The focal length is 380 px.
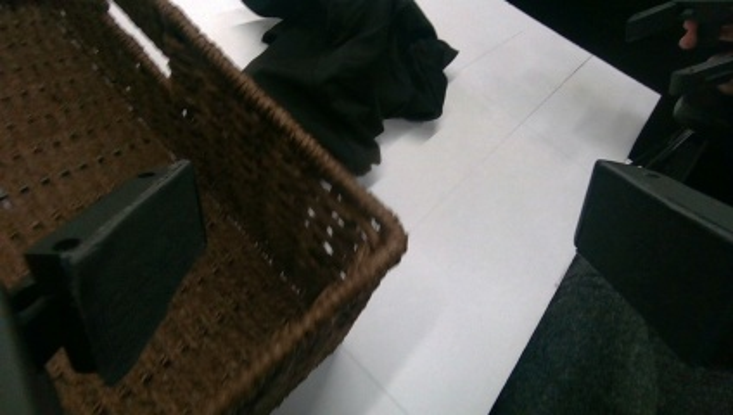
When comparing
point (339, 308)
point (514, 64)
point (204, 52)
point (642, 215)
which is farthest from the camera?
point (514, 64)

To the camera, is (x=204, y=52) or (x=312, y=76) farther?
(x=312, y=76)

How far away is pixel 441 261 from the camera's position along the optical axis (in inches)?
10.60

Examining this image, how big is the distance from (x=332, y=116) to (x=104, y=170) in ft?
0.50

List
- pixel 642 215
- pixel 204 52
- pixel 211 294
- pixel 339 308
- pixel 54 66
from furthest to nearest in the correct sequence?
pixel 54 66, pixel 211 294, pixel 204 52, pixel 339 308, pixel 642 215

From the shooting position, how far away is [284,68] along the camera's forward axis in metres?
0.28

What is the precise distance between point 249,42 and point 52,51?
0.498 feet

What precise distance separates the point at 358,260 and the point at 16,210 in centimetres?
20.8

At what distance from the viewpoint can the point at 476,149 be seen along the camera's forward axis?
35.2 cm

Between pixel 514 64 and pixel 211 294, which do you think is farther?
pixel 514 64

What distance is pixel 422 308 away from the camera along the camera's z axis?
0.803 feet

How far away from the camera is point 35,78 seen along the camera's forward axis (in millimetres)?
261

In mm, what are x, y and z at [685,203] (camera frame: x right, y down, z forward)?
(58, -1, 68)

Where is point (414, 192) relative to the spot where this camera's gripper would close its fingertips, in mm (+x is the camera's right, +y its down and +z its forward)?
(33, -7, 192)

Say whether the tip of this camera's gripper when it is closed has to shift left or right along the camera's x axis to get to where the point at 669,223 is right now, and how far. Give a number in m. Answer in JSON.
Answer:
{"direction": "right", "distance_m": 0.051}

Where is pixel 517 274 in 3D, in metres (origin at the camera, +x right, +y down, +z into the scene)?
(0.114, 0.050, 0.282)

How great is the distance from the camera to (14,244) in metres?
0.20

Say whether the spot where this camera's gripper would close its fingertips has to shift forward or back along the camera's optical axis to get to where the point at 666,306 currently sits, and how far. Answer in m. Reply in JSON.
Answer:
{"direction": "back", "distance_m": 0.039}

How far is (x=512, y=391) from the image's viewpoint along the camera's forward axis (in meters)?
0.24

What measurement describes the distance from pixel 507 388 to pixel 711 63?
315mm

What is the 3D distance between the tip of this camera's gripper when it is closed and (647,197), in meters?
0.06

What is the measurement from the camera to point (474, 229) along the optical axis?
0.29 m

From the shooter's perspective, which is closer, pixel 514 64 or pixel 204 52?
pixel 204 52

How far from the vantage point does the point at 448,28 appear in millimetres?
475

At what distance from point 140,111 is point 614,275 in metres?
0.29

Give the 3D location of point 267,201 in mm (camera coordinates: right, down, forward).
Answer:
(-49, -3, 184)

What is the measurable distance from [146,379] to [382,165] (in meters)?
0.21
